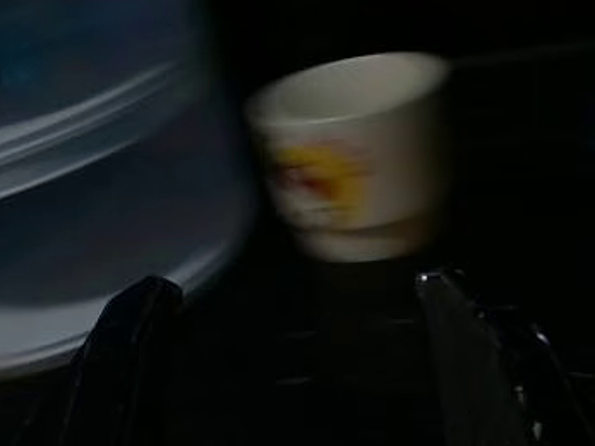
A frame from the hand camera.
[request] Tell me which of the spot at (x=450, y=292) and the small white cup at pixel (x=360, y=156) sits nearer to the lens.
[reply] The spot at (x=450, y=292).
[request] Are the camera and the spot at (x=120, y=79) less than 20 centimetres apart?
[reply] No.
[request] please estimate depth for the spot at (x=316, y=297)
In cm, please. Round it. Don't use digits.
[reply] Thirty-six centimetres.
[request] Estimate the distance between the camera and the spot at (x=336, y=84). In cm, please. Round it. Don't use digits.
[reply] Thirty-eight centimetres.
[request] Tell me how far into the scene the spot at (x=486, y=350) sits, measured from the camera. In cm, please. Round it. Don't use digits.
[reply] Eight centimetres.
